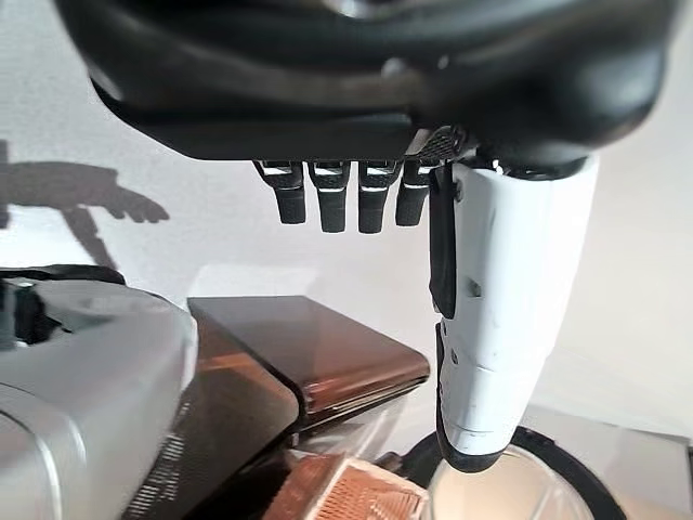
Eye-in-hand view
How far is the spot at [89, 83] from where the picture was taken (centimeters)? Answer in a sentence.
I'd say 53.1 cm.

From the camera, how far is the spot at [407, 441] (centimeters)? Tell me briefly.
Depth: 112.6 cm.

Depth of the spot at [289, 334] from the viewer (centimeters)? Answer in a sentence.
It's roughly 54.8 cm from the lens.

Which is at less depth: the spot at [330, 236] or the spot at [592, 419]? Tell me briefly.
The spot at [330, 236], I think.

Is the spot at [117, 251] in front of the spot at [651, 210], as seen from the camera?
Yes

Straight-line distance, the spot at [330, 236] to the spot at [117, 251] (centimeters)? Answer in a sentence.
I'd say 45.7 cm.

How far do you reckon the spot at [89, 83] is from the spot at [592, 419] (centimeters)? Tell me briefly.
Roughly 203.0 cm.

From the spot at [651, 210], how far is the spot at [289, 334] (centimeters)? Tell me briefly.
Close to 146.0 cm.

